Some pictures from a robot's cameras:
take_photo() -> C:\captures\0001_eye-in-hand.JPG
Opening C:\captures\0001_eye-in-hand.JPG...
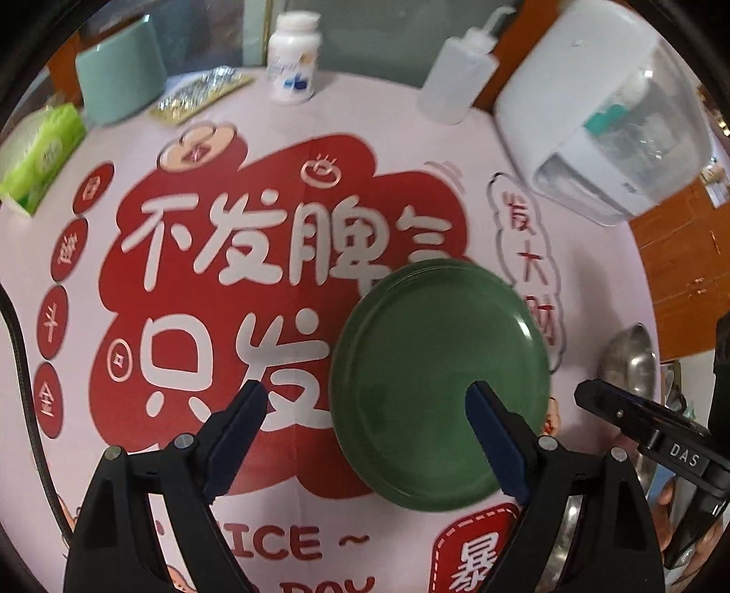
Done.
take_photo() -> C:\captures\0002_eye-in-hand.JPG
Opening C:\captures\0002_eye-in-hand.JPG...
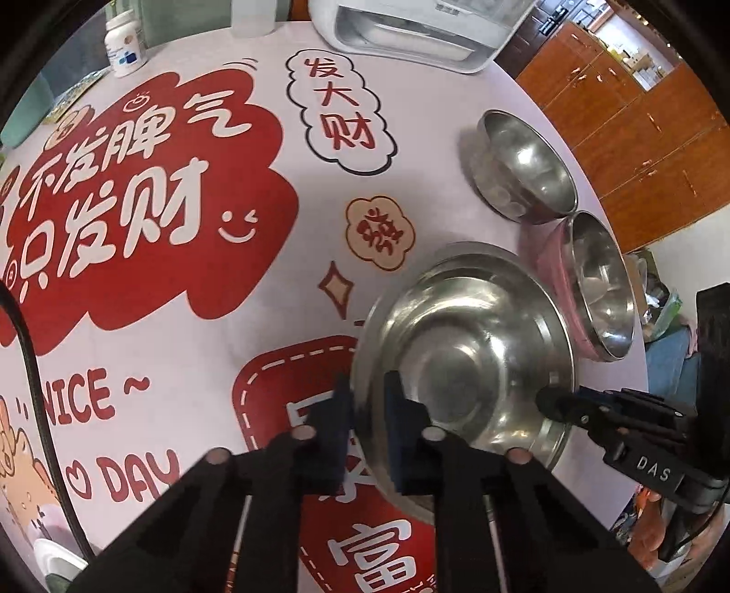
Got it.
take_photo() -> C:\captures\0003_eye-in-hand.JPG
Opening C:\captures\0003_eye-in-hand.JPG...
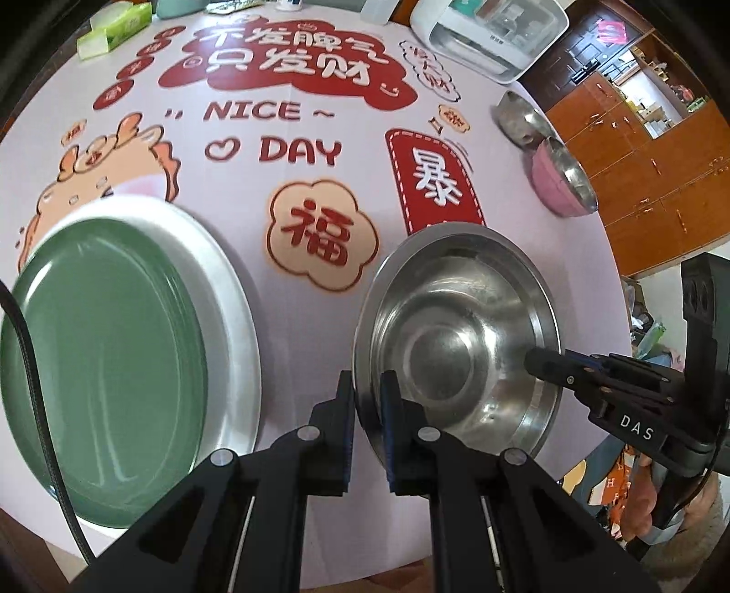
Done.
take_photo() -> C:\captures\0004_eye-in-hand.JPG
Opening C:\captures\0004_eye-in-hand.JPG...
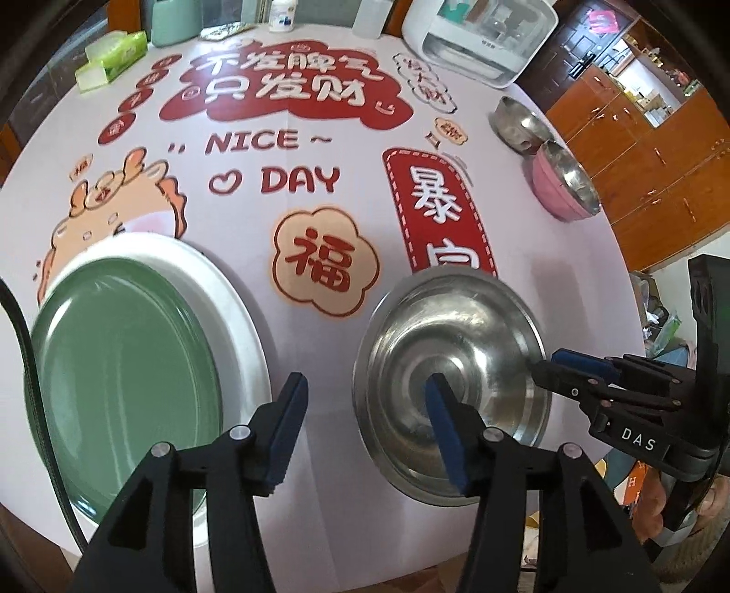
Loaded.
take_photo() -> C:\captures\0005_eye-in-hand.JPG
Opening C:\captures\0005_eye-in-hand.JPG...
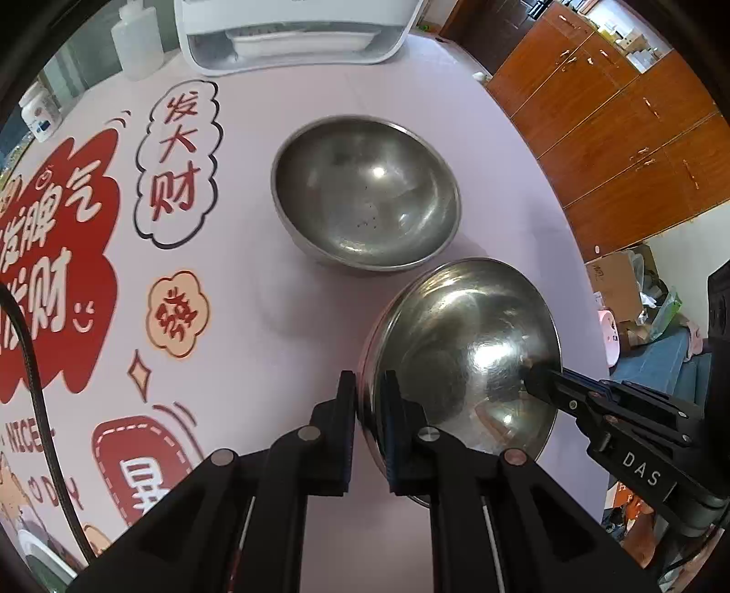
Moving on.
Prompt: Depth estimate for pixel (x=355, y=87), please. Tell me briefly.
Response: The camera is 235 mm from pixel (x=355, y=87).

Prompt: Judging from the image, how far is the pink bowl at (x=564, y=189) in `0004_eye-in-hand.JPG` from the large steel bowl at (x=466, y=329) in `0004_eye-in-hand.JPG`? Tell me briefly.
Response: I'd say 244 mm.

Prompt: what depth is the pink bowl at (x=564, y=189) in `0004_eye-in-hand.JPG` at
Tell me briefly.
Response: The camera is 257 mm from the pink bowl at (x=564, y=189) in `0004_eye-in-hand.JPG`.

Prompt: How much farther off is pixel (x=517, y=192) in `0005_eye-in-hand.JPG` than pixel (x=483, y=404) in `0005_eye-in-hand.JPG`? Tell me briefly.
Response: It's 112 mm deeper.

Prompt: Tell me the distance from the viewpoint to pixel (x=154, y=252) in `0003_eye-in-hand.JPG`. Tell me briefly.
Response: 115 mm, roughly.

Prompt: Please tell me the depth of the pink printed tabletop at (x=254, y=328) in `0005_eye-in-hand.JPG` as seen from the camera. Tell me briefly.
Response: Depth: 170 mm.

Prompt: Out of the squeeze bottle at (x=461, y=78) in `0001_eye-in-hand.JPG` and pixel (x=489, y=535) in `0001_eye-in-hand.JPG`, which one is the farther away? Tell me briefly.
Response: The more distant is the squeeze bottle at (x=461, y=78) in `0001_eye-in-hand.JPG`.

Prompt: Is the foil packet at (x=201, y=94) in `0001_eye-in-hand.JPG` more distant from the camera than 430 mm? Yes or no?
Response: No

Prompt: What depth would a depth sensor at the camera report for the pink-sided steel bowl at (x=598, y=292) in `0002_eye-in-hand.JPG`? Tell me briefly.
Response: I'd estimate 182 mm.

